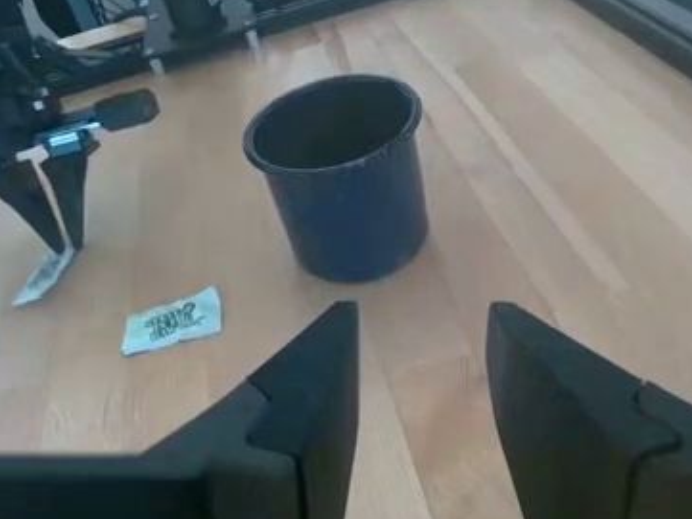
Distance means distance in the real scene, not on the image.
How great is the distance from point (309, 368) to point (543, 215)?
1.095 feet

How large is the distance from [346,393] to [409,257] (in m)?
0.293

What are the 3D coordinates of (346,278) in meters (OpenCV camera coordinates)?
(0.001, 0.011, 0.374)

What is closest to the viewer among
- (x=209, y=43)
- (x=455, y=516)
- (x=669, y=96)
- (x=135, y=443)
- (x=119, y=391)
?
(x=455, y=516)

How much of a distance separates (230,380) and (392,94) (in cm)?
18.8

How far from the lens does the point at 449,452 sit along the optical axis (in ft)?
0.931

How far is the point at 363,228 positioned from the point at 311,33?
0.398m

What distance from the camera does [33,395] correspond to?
365 millimetres

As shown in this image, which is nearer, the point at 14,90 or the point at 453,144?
the point at 14,90

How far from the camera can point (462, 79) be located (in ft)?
1.728

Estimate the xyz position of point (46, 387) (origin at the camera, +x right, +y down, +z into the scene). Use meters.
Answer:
(-0.173, 0.075, 0.367)

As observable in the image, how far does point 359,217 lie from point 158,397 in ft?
0.484

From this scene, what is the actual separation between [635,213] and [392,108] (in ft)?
0.524

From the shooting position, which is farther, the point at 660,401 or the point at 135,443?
the point at 135,443

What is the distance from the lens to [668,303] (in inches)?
12.46

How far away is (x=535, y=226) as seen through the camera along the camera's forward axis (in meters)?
0.377

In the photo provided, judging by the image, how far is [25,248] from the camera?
0.479m

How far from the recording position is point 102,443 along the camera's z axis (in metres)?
0.330

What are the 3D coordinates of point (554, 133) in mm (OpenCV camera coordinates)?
(152, -92, 444)

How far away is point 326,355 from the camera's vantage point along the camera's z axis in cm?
8.3

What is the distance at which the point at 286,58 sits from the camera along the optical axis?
634 millimetres

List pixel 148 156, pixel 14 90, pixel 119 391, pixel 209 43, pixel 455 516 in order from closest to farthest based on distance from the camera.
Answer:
1. pixel 455 516
2. pixel 119 391
3. pixel 14 90
4. pixel 148 156
5. pixel 209 43

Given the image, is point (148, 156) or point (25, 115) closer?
point (25, 115)
